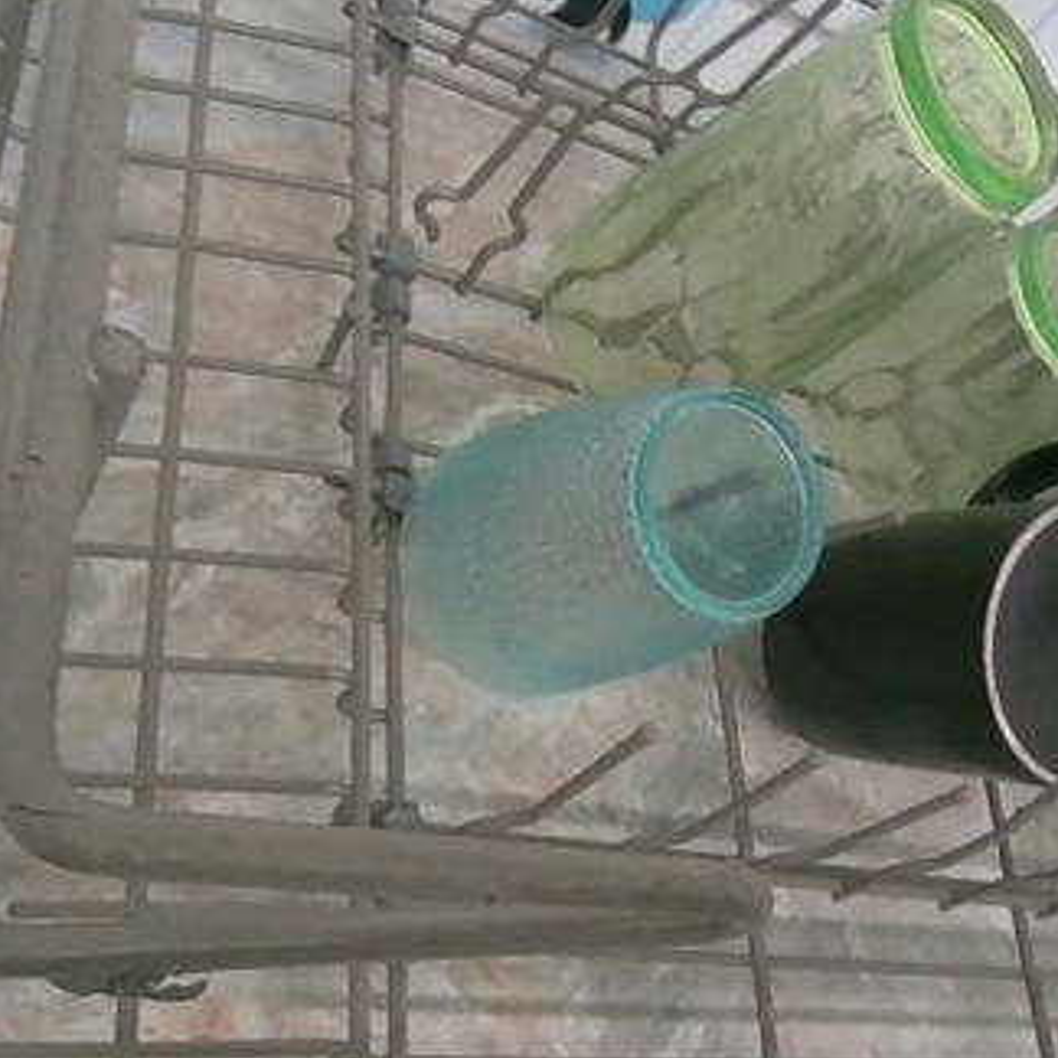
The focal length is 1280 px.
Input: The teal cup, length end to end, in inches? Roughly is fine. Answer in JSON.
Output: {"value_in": 5}
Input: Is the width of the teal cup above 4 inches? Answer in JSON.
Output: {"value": false}
